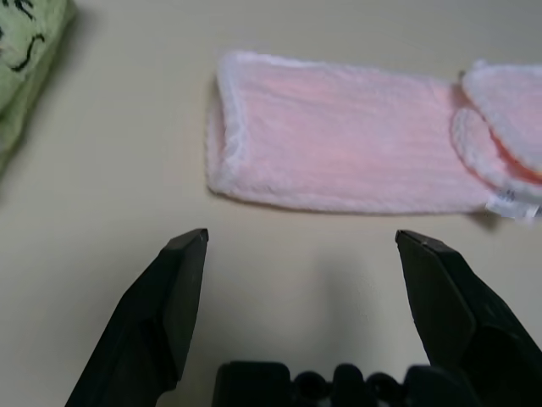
<question>Tell me which of point [262, 153] and point [105, 319] sits nearer to the lens.</question>
<answer>point [105, 319]</answer>
<question>Tell me which of point [381, 385] and point [142, 157] sits nearer to the lens.</question>
<answer>point [381, 385]</answer>
<question>Tell me which of point [244, 277] and point [503, 173] sits nearer to the lens.</question>
<answer>point [244, 277]</answer>
<question>Report the depth value at point [61, 274].</question>
<answer>approx. 144 mm</answer>
